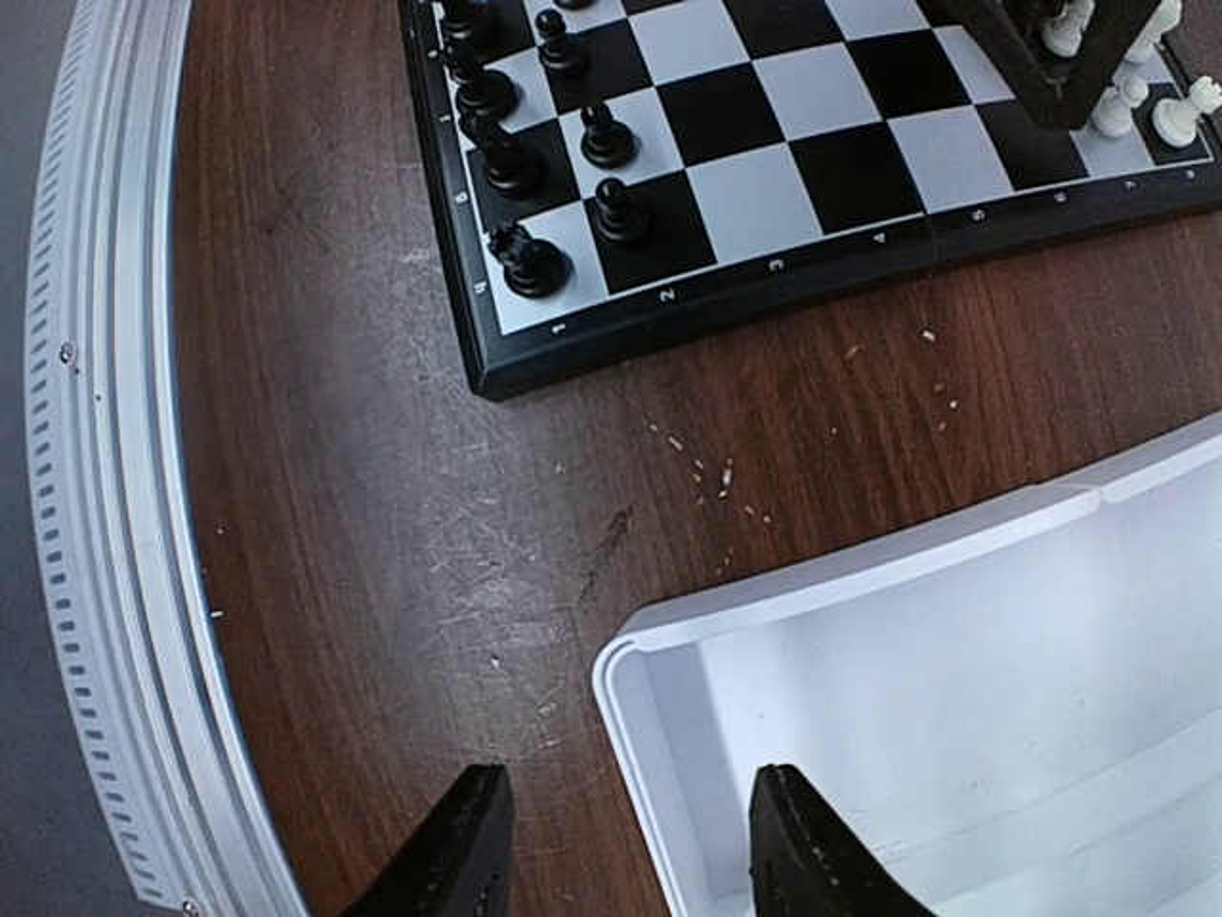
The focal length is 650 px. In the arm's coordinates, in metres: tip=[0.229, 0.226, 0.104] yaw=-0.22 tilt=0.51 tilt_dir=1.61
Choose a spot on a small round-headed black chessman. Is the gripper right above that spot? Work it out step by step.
Small round-headed black chessman: pixel (621, 218)
Where the gripper would land: (674, 665)
Offset right in the picture ~ -0.011 m
Offset up in the picture ~ 0.127 m
Picture right, in the arm's axes = (cos(yaw), sin(yaw)) = (cos(-0.22), sin(-0.22)) = (0.976, -0.218)
Picture up, in the arm's axes = (-sin(yaw), cos(yaw)) = (0.218, 0.976)
Move = offset right * picture right + offset up * picture up = -0.011 * (0.976, -0.218) + 0.127 * (0.218, 0.976) = (0.017, 0.126) m
New position = tip + move = (0.229, 0.226) + (0.017, 0.126) = (0.246, 0.352) m
Distance to move = sqrt(0.017**2 + 0.126**2) = 0.127 m
Lined up (within 0.02 m)? 0.127 >= 0.02, so no
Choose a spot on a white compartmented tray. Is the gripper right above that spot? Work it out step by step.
White compartmented tray: pixel (990, 679)
Where the gripper would land: (674, 665)
Offset right in the picture ~ 0.097 m
Offset up in the picture ~ -0.009 m
Picture right, in the arm's axes = (cos(yaw), sin(yaw)) = (cos(-0.22), sin(-0.22)) = (0.976, -0.218)
Picture up, in the arm's axes = (-sin(yaw), cos(yaw)) = (0.218, 0.976)
Move = offset right * picture right + offset up * picture up = 0.097 * (0.976, -0.218) + (-0.009) * (0.218, 0.976) = (0.093, -0.030) m
New position = tip + move = (0.229, 0.226) + (0.093, -0.030) = (0.322, 0.196) m
Distance to move = sqrt(0.093**2 + (-0.030)**2) = 0.098 m
Lined up (within 0.02 m)? 0.098 >= 0.02, so no
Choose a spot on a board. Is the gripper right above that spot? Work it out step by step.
Board: pixel (833, 148)
Where the gripper would land: (674, 665)
Offset right in the picture ~ 0.052 m
Offset up in the picture ~ 0.150 m
Picture right, in the arm's axes = (cos(yaw), sin(yaw)) = (cos(-0.22), sin(-0.22)) = (0.976, -0.218)
Picture up, in the arm's axes = (-sin(yaw), cos(yaw)) = (0.218, 0.976)
Move = offset right * picture right + offset up * picture up = 0.052 * (0.976, -0.218) + 0.150 * (0.218, 0.976) = (0.083, 0.135) m
New position = tip + move = (0.229, 0.226) + (0.083, 0.135) = (0.312, 0.361) m
Distance to move = sqrt(0.083**2 + 0.135**2) = 0.158 m
Lined up (within 0.02 m)? 0.158 >= 0.02, so no
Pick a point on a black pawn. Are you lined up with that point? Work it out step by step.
Black pawn: pixel (608, 144)
Where the gripper would land: (674, 665)
Offset right in the picture ~ -0.014 m
Offset up in the picture ~ 0.151 m
Picture right, in the arm's axes = (cos(yaw), sin(yaw)) = (cos(-0.22), sin(-0.22)) = (0.976, -0.218)
Picture up, in the arm's axes = (-sin(yaw), cos(yaw)) = (0.218, 0.976)
Move = offset right * picture right + offset up * picture up = -0.014 * (0.976, -0.218) + 0.151 * (0.218, 0.976) = (0.019, 0.150) m
New position = tip + move = (0.229, 0.226) + (0.019, 0.150) = (0.248, 0.376) m
Distance to move = sqrt(0.019**2 + 0.150**2) = 0.151 m
Lined up (within 0.02 m)? 0.151 >= 0.02, so no
